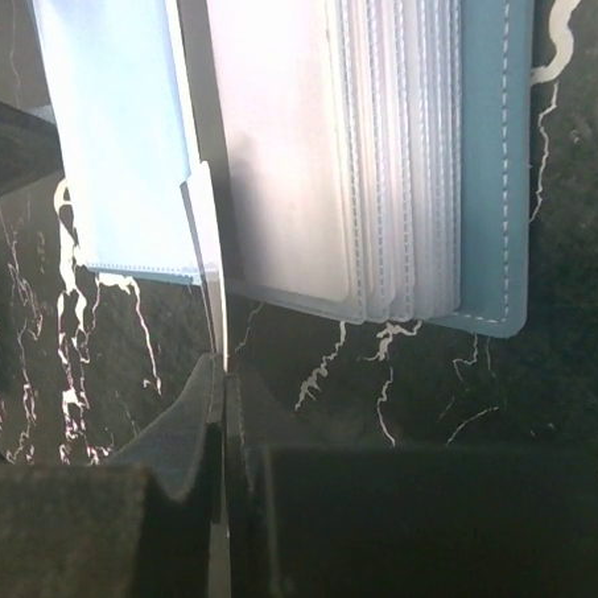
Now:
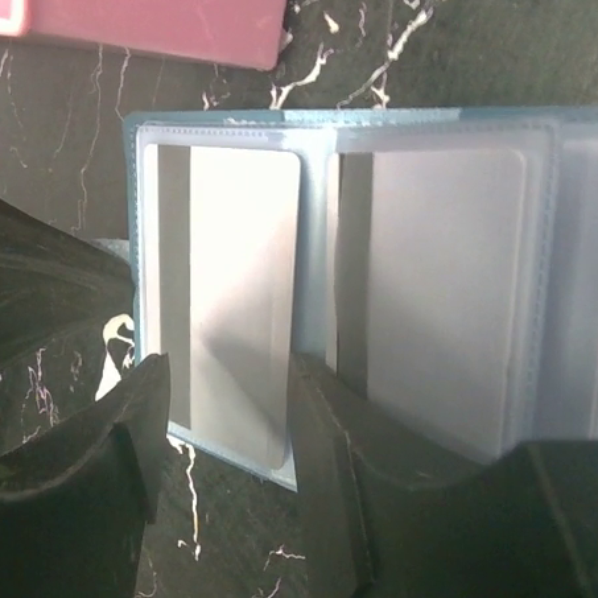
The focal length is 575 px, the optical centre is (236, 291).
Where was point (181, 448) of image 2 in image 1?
[128, 288]
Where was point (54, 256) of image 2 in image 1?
out of view
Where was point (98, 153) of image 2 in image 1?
[18, 34]
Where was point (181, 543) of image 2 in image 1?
[146, 382]
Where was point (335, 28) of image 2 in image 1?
out of view
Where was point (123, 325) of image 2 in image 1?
[66, 190]
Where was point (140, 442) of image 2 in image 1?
on the gripper
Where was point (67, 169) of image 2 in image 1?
[0, 60]
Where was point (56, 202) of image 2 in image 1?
out of view
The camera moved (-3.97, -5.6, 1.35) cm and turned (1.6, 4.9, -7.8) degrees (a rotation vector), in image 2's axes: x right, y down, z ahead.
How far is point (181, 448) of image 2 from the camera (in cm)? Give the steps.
In image 1: (128, 288)
Lens distortion: small
With the camera's turn undone = (128, 288) rotated by (-1.6, -4.9, 7.8) degrees = (77, 286)
Parallax in y = 286 - 448 = -162 px
Pixels from centre = 286 - 291 = -5 px
Depth = (focal length * move down - pixels from centre * move ahead) / parallax = (575 * (-5.6) - (-5) * 1.35) / (-162) = (-3220 - (-6.75)) / (-162) = -3213.25 / (-162) = 19.8 cm
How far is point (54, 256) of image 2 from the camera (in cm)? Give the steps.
In image 1: out of view, so can't triangulate
Depth by eye ≈ 16.4 cm
